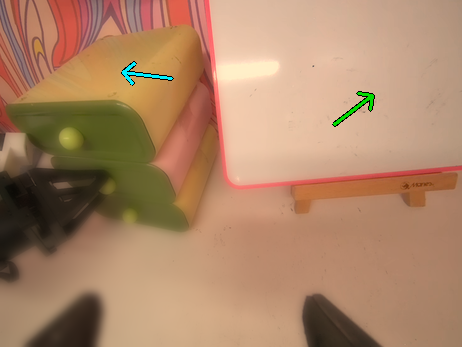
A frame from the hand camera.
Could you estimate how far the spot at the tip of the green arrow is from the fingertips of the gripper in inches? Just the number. 12.7
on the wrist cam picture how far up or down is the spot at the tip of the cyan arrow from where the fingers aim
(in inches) up by 3.4
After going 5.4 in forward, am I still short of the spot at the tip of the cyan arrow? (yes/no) Yes
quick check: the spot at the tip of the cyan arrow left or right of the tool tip left
